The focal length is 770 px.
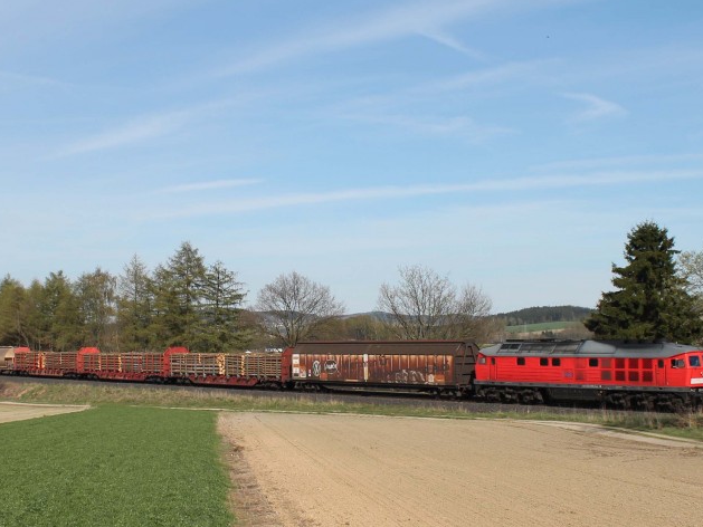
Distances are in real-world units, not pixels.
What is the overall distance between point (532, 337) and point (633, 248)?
15.9 m

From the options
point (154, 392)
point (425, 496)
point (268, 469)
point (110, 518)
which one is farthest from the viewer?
point (154, 392)

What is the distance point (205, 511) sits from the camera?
14.0 metres

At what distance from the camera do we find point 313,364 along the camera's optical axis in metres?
51.7

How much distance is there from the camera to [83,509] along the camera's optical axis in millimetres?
12654

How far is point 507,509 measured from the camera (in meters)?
15.7

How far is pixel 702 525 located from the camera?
1417 cm

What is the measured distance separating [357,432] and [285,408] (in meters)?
14.2

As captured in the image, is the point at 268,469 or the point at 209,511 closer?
the point at 209,511

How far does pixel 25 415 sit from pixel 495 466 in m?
30.0

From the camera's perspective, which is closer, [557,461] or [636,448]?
[557,461]

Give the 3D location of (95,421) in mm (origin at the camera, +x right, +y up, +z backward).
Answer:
(-10941, -6777, -31964)

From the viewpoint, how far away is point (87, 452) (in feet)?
66.6

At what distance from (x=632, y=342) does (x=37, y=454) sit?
107 ft

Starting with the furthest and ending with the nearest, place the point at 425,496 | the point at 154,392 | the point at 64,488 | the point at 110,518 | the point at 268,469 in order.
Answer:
1. the point at 154,392
2. the point at 268,469
3. the point at 425,496
4. the point at 64,488
5. the point at 110,518

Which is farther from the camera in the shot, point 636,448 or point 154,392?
point 154,392

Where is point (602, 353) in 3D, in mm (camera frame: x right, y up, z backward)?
(13226, -4845, -42037)

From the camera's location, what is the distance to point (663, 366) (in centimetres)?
3976

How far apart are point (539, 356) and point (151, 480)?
30.9 m

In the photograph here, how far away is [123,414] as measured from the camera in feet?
122

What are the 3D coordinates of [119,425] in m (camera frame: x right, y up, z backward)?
(-9.23, -6.47, -29.73)

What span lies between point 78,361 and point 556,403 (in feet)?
144

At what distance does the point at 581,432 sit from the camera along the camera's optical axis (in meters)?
33.2
